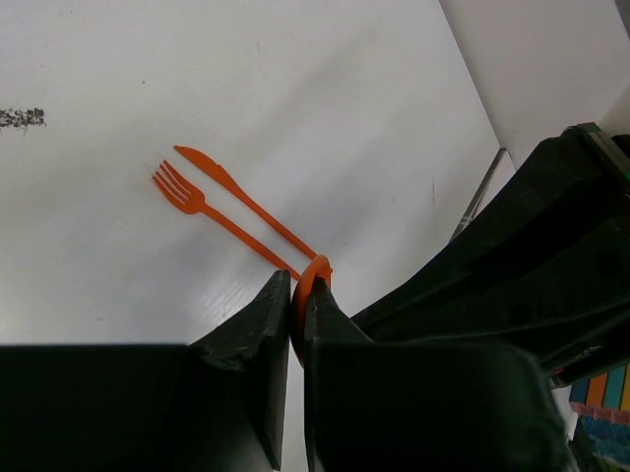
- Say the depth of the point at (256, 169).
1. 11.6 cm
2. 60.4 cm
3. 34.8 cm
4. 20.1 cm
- 3
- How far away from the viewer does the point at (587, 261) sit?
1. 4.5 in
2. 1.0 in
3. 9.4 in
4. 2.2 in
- 1
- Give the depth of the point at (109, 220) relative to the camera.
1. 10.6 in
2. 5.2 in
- 1
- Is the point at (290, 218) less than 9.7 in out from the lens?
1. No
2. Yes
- 1
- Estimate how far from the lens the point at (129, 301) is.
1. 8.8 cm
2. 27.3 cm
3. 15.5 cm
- 2
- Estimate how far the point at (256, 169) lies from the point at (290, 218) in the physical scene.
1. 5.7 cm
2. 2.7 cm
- 1
